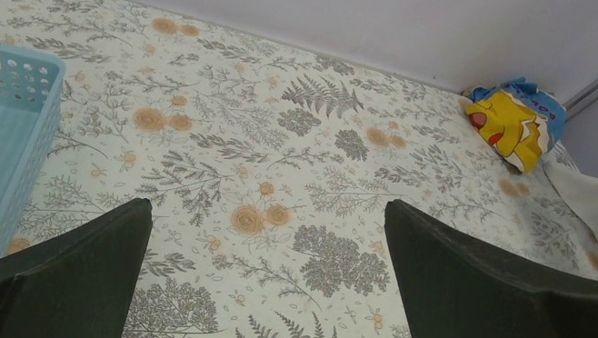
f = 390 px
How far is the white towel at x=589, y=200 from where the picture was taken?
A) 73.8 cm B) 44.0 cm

A

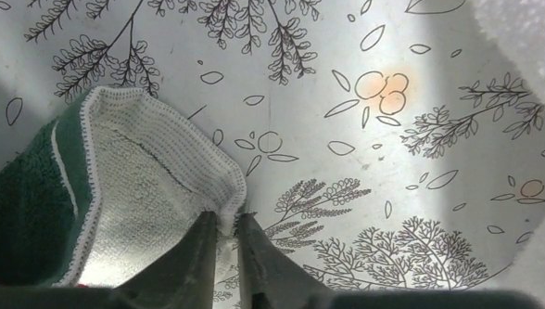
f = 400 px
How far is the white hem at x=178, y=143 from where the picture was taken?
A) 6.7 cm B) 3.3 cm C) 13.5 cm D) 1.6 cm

C

